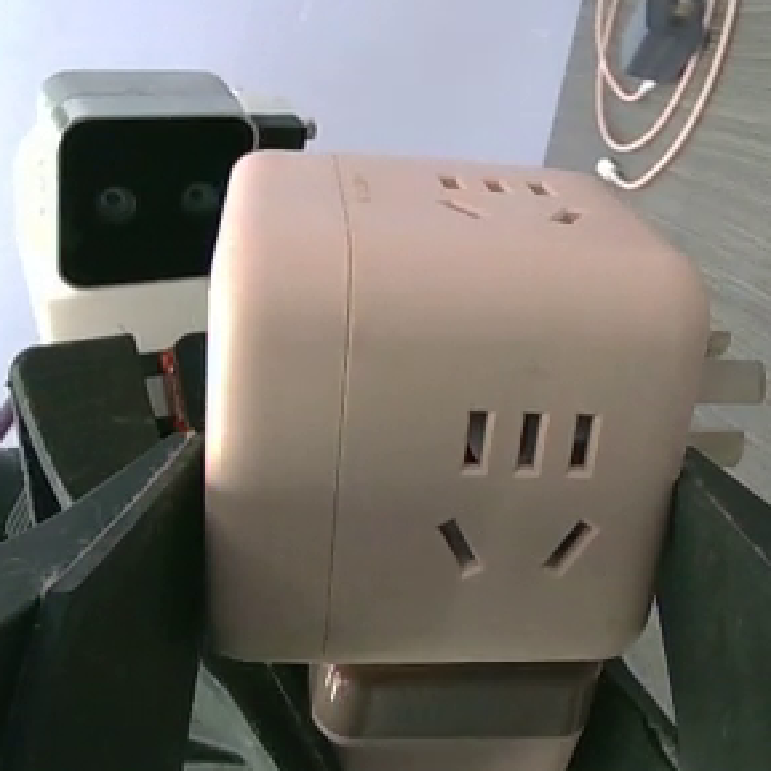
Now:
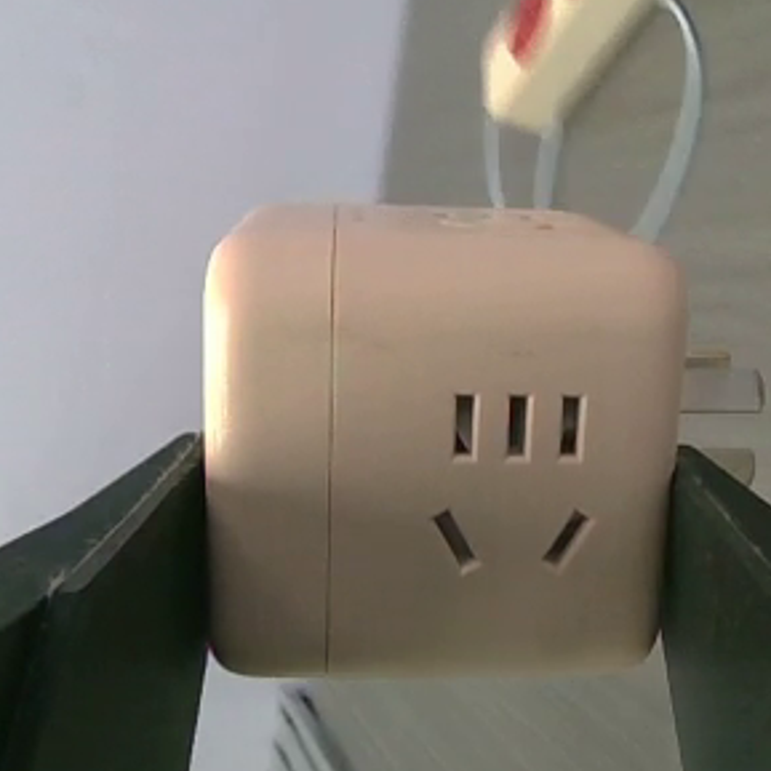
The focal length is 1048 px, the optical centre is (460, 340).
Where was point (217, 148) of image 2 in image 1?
out of view
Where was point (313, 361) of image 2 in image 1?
moved
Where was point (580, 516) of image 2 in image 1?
moved
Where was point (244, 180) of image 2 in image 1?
out of view
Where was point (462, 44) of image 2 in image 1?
out of view
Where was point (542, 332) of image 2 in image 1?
moved
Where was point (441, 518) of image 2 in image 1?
moved
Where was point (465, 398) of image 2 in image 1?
moved
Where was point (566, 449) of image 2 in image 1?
moved
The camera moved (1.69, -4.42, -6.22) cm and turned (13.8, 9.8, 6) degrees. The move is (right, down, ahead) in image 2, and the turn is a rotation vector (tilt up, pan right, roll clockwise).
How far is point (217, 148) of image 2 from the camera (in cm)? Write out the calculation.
In image 1: out of view, so can't triangulate
Depth ~ 77.6 cm
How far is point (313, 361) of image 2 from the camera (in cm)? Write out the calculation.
In image 1: it moved, so can't triangulate
Depth ~ 11.8 cm
